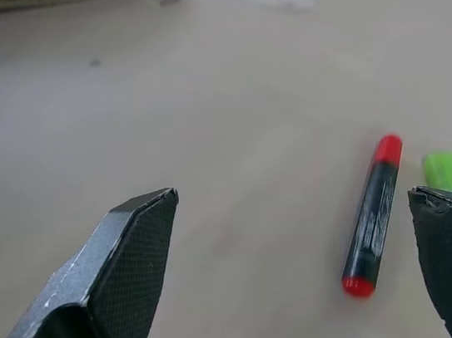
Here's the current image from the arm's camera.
If this photo were rotated a full 360 degrees, would the red marker @ (361, 269) end up to the right or left of the green marker @ (444, 168)?

left

If pixel rows were numbered from the bottom of the photo upward, which of the red cap @ (389, 149) or the red marker @ (361, 269) would sit on a lower-numbered row?

the red marker

Which way, right or left, is the wrong direction to pan the camera to centre the red cap @ (389, 149)?

left

To nest the red marker @ (361, 269) onto the green marker @ (444, 168), which horizontal direction must the red marker @ (361, 269) move as the camera sees it: left or right?

right

